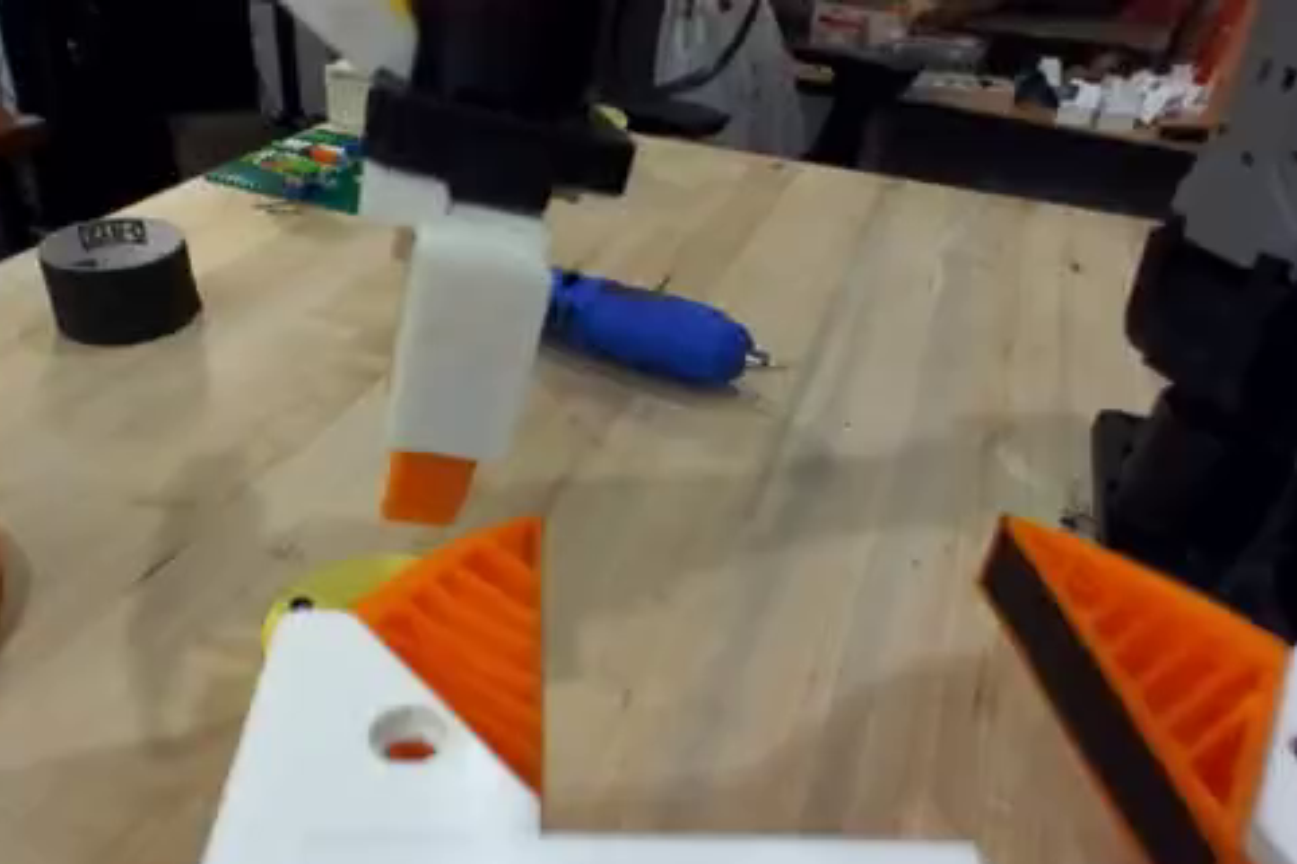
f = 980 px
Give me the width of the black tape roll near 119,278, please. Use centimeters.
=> 8.2
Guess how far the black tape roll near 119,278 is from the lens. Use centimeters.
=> 57.1
